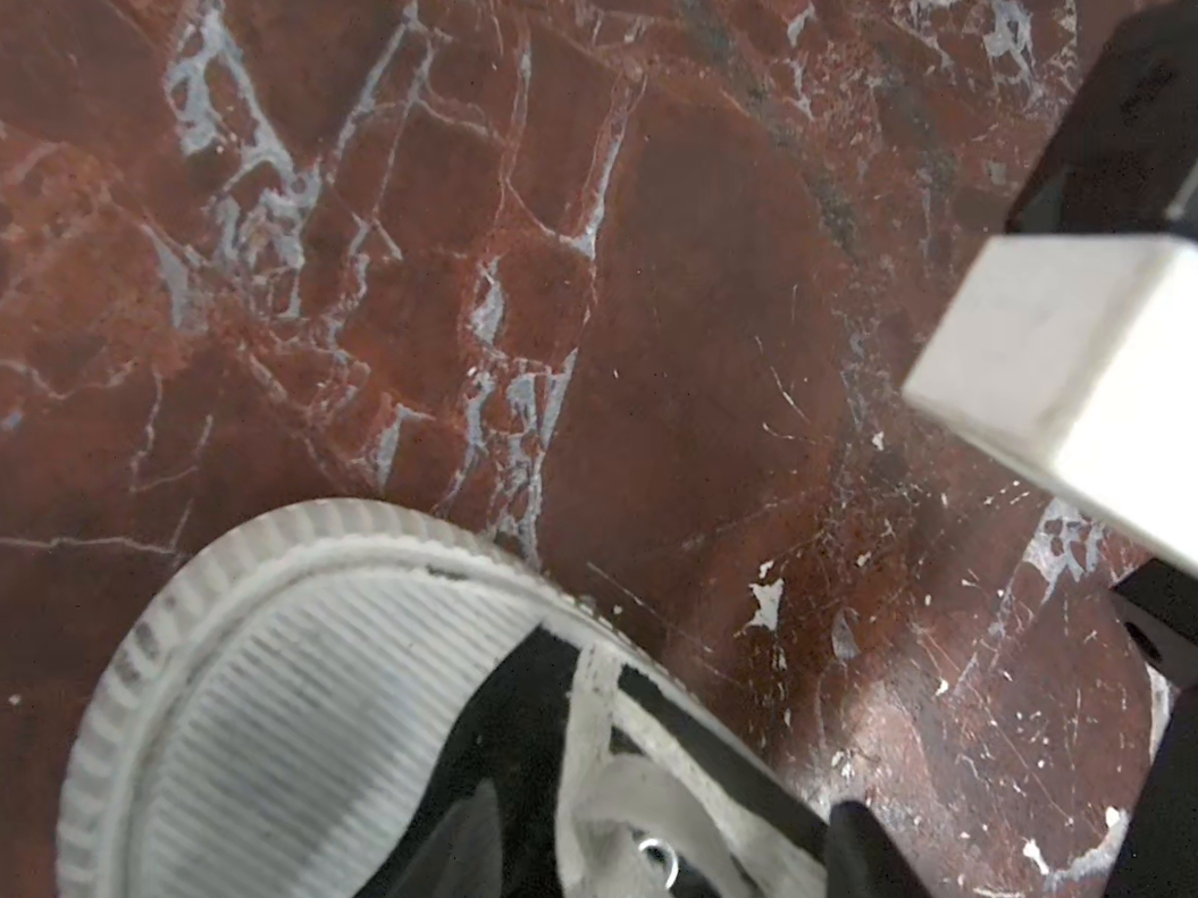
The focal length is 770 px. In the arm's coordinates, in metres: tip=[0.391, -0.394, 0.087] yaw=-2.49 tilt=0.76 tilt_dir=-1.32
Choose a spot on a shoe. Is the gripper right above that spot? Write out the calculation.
Shoe: at (427, 855)
Spot straight below the gripper: (592, 800)
Offset right in the image ~ -0.027 m
Offset up in the image ~ 0.004 m
Image right, in the arm's axes = (cos(yaw), sin(yaw)) = (cos(-2.49), sin(-2.49)) = (-0.795, -0.606)
Image up, in the arm's axes = (-sin(yaw), cos(yaw)) = (0.606, -0.795)
Move = offset right * image right + offset up * image up = -0.027 * (-0.795, -0.606) + 0.004 * (0.606, -0.795) = (0.024, 0.013) m
Goal = tip + move = (0.391, -0.394) + (0.024, 0.013) = (0.415, -0.381) m
Length of the move = sqrt(0.024**2 + 0.013**2) = 0.027 m
Lined up (within 0.02 m)? 0.027 >= 0.02, so no
